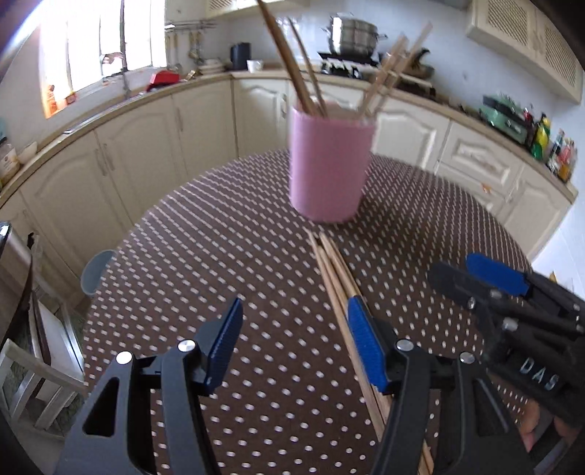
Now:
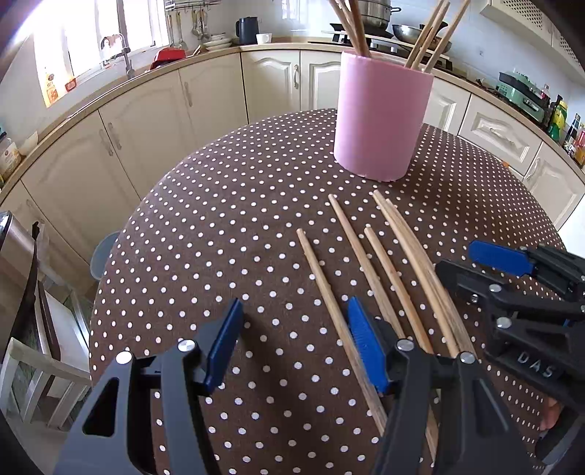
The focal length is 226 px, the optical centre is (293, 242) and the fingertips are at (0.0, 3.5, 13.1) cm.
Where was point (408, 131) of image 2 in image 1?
[352, 179]
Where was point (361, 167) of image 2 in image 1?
[310, 212]
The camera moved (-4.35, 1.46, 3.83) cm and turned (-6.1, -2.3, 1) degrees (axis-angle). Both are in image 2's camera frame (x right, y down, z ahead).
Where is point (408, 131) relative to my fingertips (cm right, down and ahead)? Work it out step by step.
Same point in image 1: (352, 179)
Lens distortion: too large to triangulate
Depth ≈ 15.6 cm
Right of the camera ≈ 9.8 cm
Down from the camera ≈ -9.5 cm
From the fingertips = (right, down, depth) - fingertips = (9.8, -9.5, 15.6) - (0.0, 3.5, 13.1) = (9.8, -13.0, 2.5) cm
If I closed now, would that point be between the fingertips? no
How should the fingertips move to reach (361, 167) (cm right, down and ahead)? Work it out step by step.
Same point in image 1: (310, 212)
Lens distortion: too large to triangulate
Depth ≈ 19.2 cm
Right of the camera ≈ 6.2 cm
Down from the camera ≈ -6.9 cm
From the fingertips = (right, down, depth) - fingertips = (6.2, -6.9, 19.2) - (0.0, 3.5, 13.1) = (6.2, -10.4, 6.1) cm
If I closed now, would that point be between the fingertips? no
